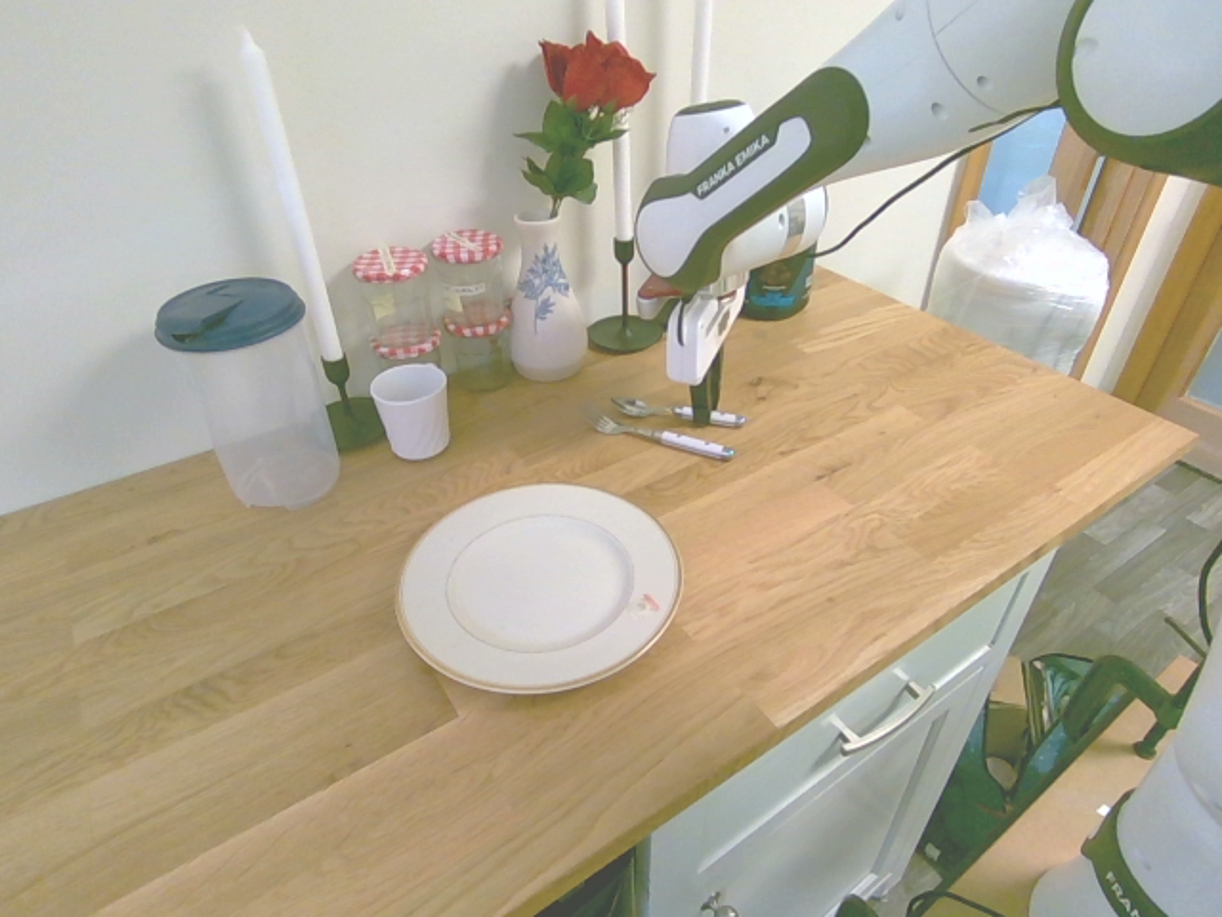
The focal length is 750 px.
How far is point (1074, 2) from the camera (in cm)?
37.5
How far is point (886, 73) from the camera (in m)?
0.456
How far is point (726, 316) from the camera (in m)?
0.841
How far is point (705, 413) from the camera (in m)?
0.876
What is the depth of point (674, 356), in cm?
76.2
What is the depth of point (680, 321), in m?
0.734
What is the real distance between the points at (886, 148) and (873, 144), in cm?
0.9
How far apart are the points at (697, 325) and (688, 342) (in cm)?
1.9
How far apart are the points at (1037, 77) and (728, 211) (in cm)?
21.3
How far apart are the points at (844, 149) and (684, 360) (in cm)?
30.5
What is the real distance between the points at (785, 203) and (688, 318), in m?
0.216
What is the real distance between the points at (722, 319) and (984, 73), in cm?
42.0
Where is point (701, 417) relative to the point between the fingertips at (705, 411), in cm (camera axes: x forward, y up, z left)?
-2.6, -0.8, 0.8
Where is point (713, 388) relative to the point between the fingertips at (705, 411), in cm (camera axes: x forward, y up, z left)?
0.0, 2.8, -0.9
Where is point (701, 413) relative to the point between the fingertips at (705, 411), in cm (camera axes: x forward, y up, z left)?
-3.1, -0.4, 0.8
